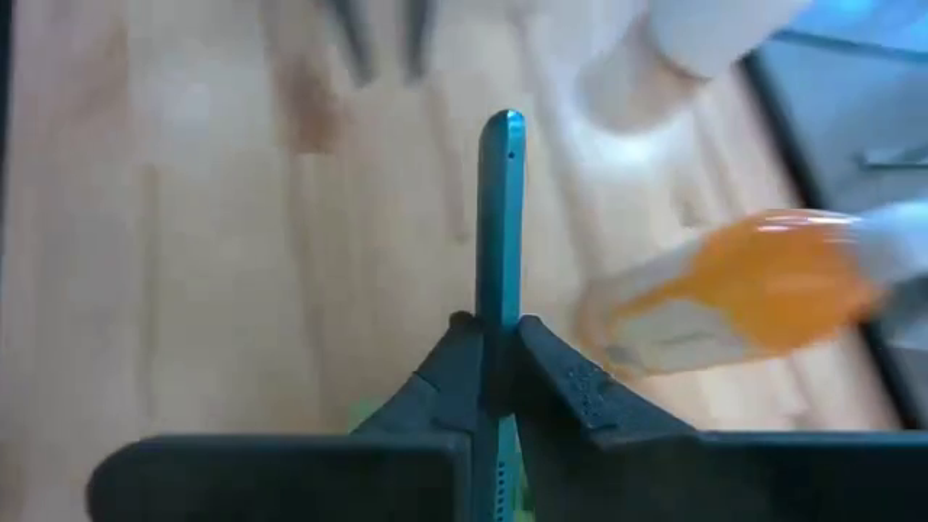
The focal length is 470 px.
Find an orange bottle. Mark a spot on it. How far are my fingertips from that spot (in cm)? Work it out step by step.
Where the fingertips would meet: at (509, 342), depth ≈ 10.9 cm
Orange bottle: at (788, 274), depth ≈ 23.7 cm
Ahead = object depth - fingertip depth = 23.7 - 10.9 = 12.8 cm
Right of the fingertips ≈ 15.4 cm
Down from the fingertips ≈ -1.2 cm
Straight-line distance = sqrt(ahead^2 + right^2 + down^2) = sqrt(12.8^2 + 15.4^2 + (-1.2)^2) = 20.1 cm
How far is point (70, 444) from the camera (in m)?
0.251
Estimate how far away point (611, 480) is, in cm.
5.0
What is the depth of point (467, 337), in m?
0.091
